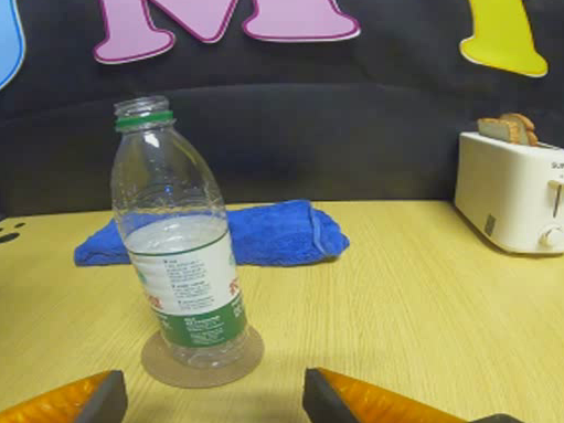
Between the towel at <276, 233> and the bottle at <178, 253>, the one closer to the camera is the bottle.
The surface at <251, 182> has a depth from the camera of 583 mm.
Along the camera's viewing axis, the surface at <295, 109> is 505 mm out.
